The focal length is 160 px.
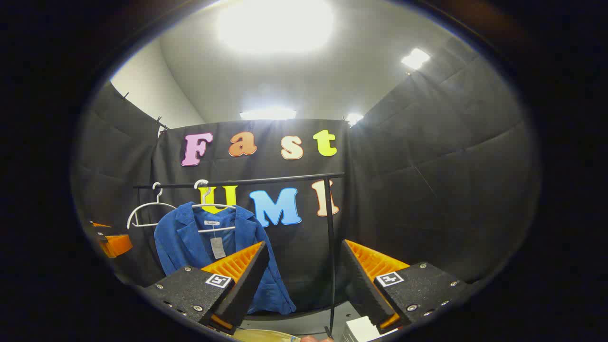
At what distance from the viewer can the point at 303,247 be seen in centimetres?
93.0

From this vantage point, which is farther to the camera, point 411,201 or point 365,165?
point 365,165

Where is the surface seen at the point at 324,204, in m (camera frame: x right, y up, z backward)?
(0.136, -0.243, -1.080)

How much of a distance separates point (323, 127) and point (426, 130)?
36.98 inches

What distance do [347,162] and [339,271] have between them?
99.5 centimetres

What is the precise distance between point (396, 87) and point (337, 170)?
0.852m

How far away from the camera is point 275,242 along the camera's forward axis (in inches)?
35.72

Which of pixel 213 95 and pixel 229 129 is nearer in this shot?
pixel 229 129

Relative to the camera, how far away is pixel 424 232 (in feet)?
1.600

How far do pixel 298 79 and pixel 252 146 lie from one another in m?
1.722

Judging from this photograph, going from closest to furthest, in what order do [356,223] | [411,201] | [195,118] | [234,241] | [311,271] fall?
1. [234,241]
2. [411,201]
3. [311,271]
4. [356,223]
5. [195,118]

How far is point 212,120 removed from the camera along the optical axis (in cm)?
276.0

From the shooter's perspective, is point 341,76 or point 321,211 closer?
point 321,211

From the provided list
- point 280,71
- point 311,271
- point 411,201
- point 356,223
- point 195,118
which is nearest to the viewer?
point 411,201

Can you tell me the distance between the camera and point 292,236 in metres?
0.951

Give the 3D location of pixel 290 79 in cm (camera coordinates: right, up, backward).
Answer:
(-22.9, 171.3, -195.9)

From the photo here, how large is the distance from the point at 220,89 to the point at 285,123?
185.9 centimetres

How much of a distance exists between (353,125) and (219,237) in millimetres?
1353

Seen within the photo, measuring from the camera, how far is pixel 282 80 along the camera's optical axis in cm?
197.6

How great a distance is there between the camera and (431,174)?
508mm

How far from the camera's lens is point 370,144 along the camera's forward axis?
1.024 meters

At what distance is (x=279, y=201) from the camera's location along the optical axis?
1.025 meters

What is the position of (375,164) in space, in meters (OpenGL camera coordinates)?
(0.474, 0.080, -0.953)
